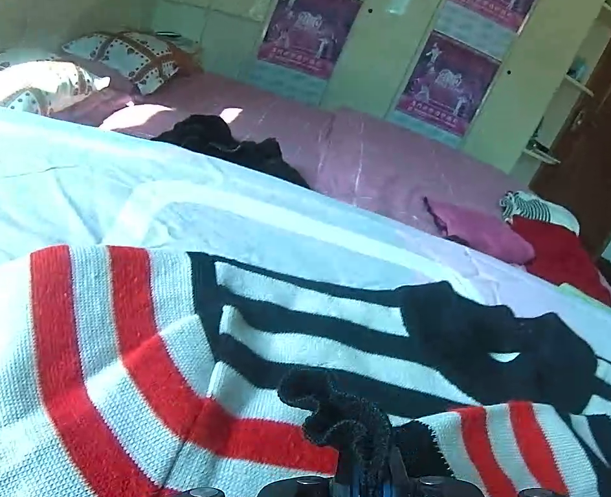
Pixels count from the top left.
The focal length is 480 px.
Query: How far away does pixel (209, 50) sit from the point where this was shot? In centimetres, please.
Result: 232.6 centimetres
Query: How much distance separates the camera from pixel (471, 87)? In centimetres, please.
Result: 231.4 centimetres
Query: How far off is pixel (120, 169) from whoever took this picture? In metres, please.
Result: 0.327 metres
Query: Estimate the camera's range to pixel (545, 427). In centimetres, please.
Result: 20.4 centimetres
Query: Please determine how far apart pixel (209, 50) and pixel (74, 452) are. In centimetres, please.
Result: 248.1 centimetres
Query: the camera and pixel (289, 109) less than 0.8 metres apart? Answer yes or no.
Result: No
